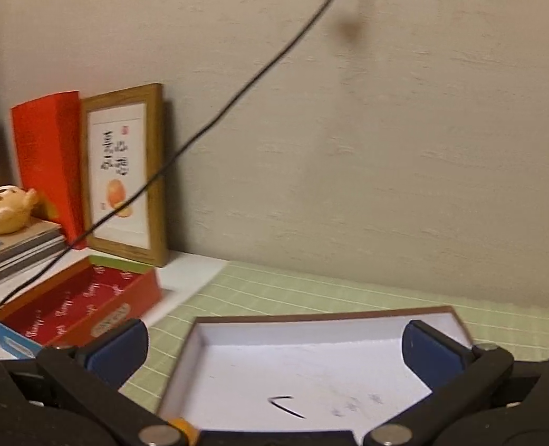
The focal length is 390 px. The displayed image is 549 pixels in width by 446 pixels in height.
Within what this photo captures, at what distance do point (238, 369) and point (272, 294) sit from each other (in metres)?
0.170

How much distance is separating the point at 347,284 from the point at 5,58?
118.9 centimetres

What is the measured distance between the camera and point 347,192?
594 mm

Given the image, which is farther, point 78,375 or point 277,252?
point 277,252

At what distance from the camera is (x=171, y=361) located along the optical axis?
452mm

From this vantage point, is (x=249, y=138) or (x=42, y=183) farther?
(x=42, y=183)

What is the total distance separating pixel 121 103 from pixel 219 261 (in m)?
0.361

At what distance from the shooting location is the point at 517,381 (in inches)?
3.05

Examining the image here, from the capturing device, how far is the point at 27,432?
52 mm

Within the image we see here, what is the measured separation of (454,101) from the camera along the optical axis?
475mm

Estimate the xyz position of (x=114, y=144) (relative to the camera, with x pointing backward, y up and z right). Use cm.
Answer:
(-72.5, 15.6, -31.9)

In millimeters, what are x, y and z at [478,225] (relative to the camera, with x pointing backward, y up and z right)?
(-513, -3, 295)

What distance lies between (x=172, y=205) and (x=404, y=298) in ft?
1.564

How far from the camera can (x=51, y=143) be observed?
75.6 cm

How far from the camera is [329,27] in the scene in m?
0.517

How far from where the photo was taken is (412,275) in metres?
0.585

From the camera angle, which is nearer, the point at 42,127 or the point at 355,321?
the point at 355,321
